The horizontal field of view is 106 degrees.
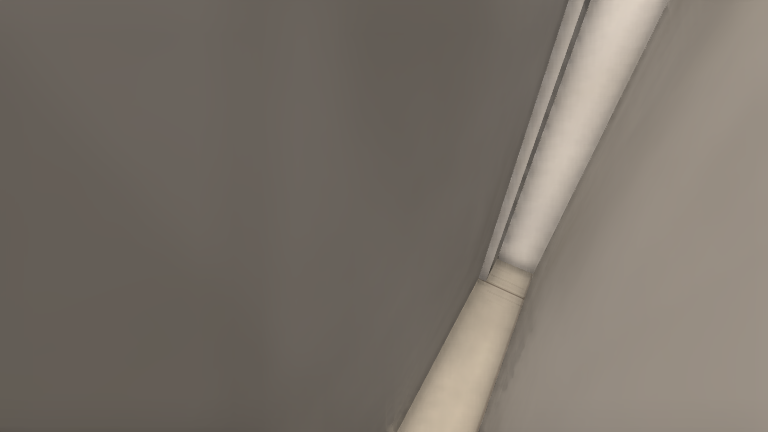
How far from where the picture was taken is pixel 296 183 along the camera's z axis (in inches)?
3.84

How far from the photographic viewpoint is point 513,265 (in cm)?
83.6

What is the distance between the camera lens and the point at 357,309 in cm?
17.8

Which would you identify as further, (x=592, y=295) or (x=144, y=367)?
(x=592, y=295)

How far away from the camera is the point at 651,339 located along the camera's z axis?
10.6 centimetres

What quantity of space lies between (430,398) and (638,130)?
21.31 inches

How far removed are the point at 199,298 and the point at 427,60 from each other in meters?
0.135

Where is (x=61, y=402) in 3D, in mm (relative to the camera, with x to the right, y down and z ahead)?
(-68, 40, 62)

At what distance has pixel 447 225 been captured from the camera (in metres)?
0.293

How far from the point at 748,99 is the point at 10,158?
20.5 centimetres

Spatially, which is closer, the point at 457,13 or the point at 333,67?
the point at 333,67

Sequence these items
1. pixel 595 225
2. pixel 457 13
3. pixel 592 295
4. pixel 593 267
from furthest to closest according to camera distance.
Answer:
1. pixel 595 225
2. pixel 593 267
3. pixel 592 295
4. pixel 457 13

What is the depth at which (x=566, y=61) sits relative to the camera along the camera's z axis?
50.4 centimetres

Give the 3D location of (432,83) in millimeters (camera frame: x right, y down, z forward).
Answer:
(25, -70, 155)

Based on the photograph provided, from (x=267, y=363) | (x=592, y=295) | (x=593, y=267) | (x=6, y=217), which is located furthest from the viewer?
(x=593, y=267)

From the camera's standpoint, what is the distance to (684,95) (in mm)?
183

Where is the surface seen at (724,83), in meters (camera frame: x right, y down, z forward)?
(0.156, -0.061, 0.135)

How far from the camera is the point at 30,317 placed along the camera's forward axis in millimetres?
53

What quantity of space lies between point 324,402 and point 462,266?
0.334 m

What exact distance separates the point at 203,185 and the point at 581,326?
0.226m

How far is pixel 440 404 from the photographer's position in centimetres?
55.9

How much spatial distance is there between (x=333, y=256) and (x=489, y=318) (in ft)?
2.205

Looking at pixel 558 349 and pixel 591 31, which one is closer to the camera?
pixel 558 349
